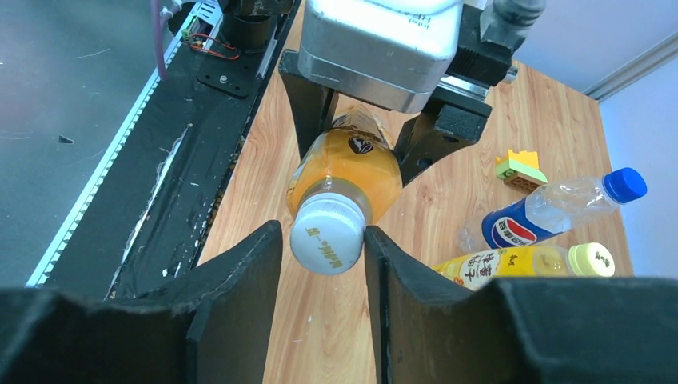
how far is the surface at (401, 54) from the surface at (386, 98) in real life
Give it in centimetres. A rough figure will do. 2
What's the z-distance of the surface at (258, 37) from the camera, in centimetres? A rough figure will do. 47
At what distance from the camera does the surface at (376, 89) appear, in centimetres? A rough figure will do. 10
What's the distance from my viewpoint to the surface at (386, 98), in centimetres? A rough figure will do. 10
